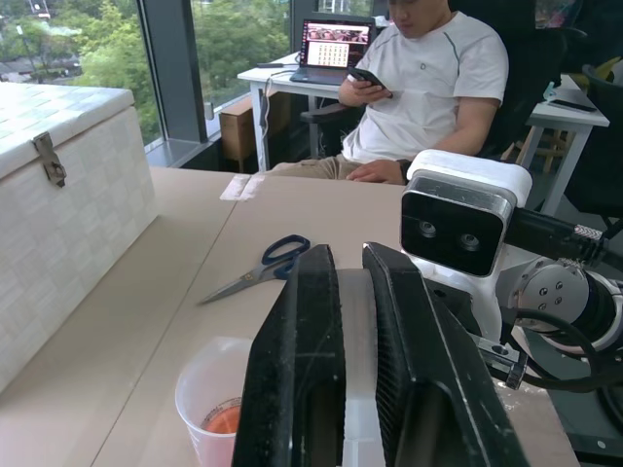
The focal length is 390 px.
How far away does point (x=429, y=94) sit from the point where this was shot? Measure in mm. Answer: 1007
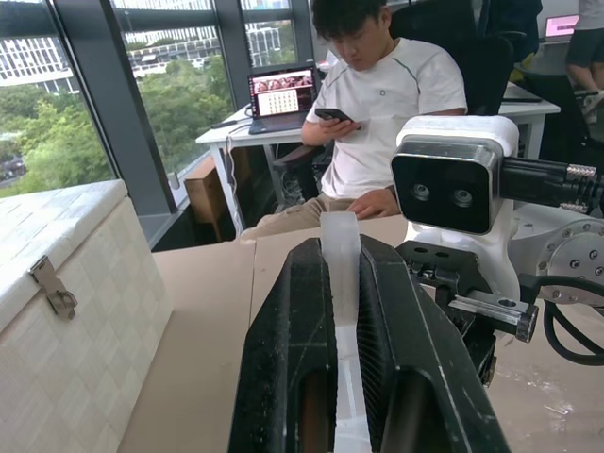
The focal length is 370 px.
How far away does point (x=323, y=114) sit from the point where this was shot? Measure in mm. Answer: 968
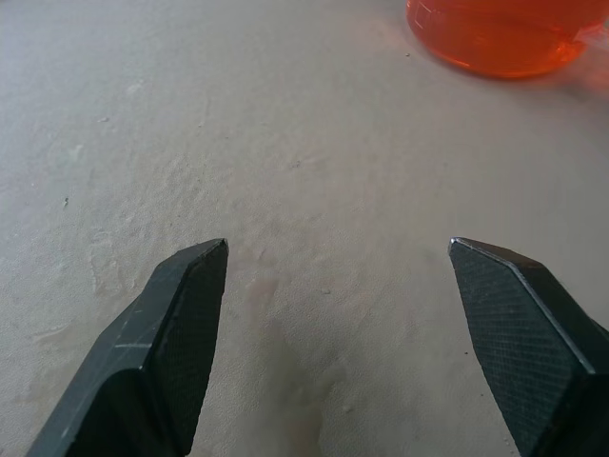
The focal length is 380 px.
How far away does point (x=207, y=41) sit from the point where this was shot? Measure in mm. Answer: 182
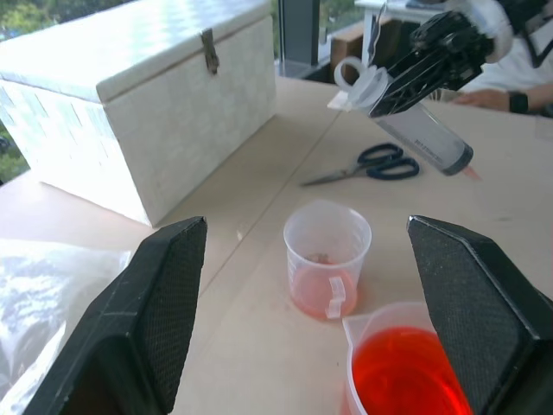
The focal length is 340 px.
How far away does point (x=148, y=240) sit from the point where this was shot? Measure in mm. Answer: 79
